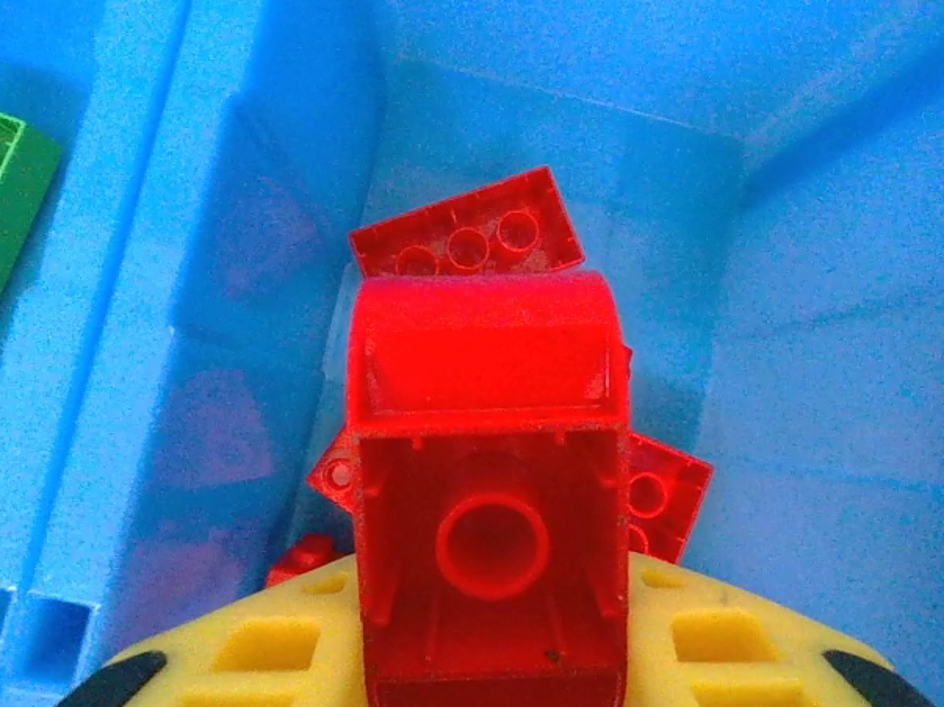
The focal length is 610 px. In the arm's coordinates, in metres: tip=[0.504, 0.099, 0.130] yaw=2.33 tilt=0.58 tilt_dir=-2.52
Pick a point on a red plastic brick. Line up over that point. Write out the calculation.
Red plastic brick: at (511, 226)
Spot straight below the gripper: (494, 587)
Error right in the image ≈ 0.015 m
Error up in the image ≈ 0.087 m
Image right, in the arm's axes = (cos(yaw), sin(yaw)) = (cos(2.33), sin(2.33)) = (-0.688, 0.725)
Image up, in the arm's axes = (-sin(yaw), cos(yaw)) = (-0.725, -0.688)
Move = error right · image right + error up · image up = 0.015 · (-0.688, 0.725) + 0.087 · (-0.725, -0.688) = (-0.073, -0.049) m
New position = tip + move = (0.504, 0.099) + (-0.073, -0.049) = (0.431, 0.050) m
Distance to move = √((-0.073)² + (-0.049)²) = 0.088 m
Already lined up (within 0.02 m)? 0.088 ≥ 0.02, so no
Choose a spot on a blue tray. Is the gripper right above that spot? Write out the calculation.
Blue tray: at (764, 147)
Spot straight below the gripper: (494, 587)
Error right in the image ≈ 0.098 m
Error up in the image ≈ 0.115 m
Image right, in the arm's axes = (cos(yaw), sin(yaw)) = (cos(2.33), sin(2.33)) = (-0.688, 0.725)
Image up, in the arm's axes = (-sin(yaw), cos(yaw)) = (-0.725, -0.688)
Move = error right · image right + error up · image up = 0.098 · (-0.688, 0.725) + 0.115 · (-0.725, -0.688) = (-0.151, -0.008) m
New position = tip + move = (0.504, 0.099) + (-0.151, -0.008) = (0.353, 0.091) m
Distance to move = √((-0.151)² + (-0.008)²) = 0.151 m
Lined up (within 0.02 m)? 0.151 ≥ 0.02, so no
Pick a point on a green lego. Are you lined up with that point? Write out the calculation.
Green lego: at (21, 155)
Spot straight below the gripper: (494, 587)
Error right in the image ≈ -0.129 m
Error up in the image ≈ 0.107 m
Image right, in the arm's axes = (cos(yaw), sin(yaw)) = (cos(2.33), sin(2.33)) = (-0.688, 0.725)
Image up, in the arm's axes = (-sin(yaw), cos(yaw)) = (-0.725, -0.688)
Move = error right · image right + error up · image up = -0.129 · (-0.688, 0.725) + 0.107 · (-0.725, -0.688) = (0.011, -0.167) m
New position = tip + move = (0.504, 0.099) + (0.011, -0.167) = (0.515, -0.068) m
Distance to move = √(0.011² + (-0.167)²) = 0.167 m
Lined up (within 0.02 m)? 0.167 ≥ 0.02, so no
